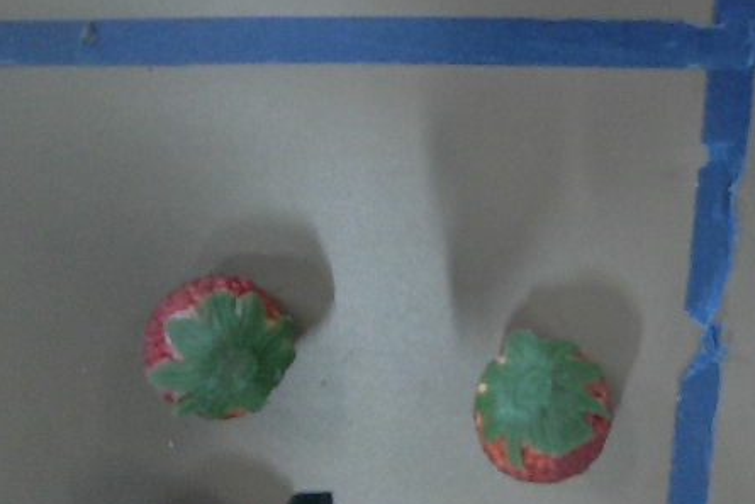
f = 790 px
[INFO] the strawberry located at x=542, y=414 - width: 0.028 metres
